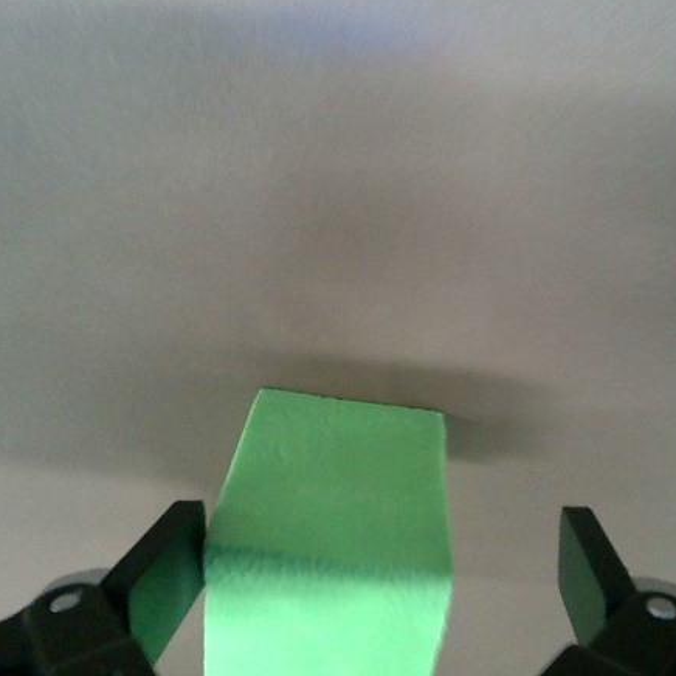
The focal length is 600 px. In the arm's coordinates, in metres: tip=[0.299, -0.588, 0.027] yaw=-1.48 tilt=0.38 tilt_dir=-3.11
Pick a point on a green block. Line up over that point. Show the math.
Green block: at (334, 537)
Spot straight below the gripper: (384, 537)
Error right in the picture ~ -0.010 m
Error up in the picture ~ 0.021 m
Picture right, in the arm's axes = (cos(yaw), sin(yaw)) = (cos(-1.48), sin(-1.48)) = (0.091, -0.996)
Picture up, in the arm's axes = (-sin(yaw), cos(yaw)) = (0.996, 0.091)
Move = error right * picture right + error up * picture up = -0.010 * (0.091, -0.996) + 0.021 * (0.996, 0.091) = (0.020, 0.012) m
New position = tip + move = (0.299, -0.588) + (0.020, 0.012) = (0.319, -0.576) m
Distance to move = sqrt(0.020**2 + 0.012**2) = 0.023 m
Lined up before the move (within 0.02 m)? 0.023 >= 0.02, so no
